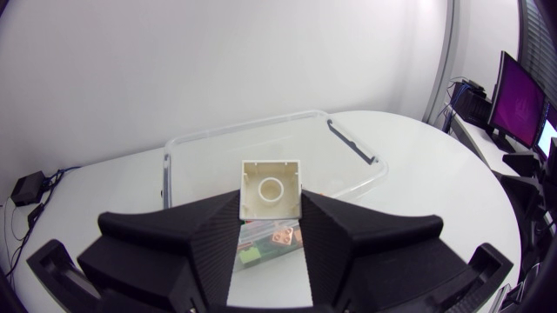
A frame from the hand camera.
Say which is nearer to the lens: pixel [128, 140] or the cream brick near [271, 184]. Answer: From the camera's viewpoint, the closer of pixel [128, 140] and the cream brick near [271, 184] is the cream brick near [271, 184].
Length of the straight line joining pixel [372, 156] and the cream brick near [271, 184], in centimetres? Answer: The segment joining pixel [372, 156] and the cream brick near [271, 184] has a length of 21.2 centimetres.
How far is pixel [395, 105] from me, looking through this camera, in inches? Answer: Pixel [395, 105] is at a depth of 35.8 inches.
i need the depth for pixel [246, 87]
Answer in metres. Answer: The z-distance from the camera to pixel [246, 87] is 0.571 metres.
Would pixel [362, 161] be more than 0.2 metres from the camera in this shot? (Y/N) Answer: Y
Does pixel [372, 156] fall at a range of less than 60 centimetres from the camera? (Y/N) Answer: Y
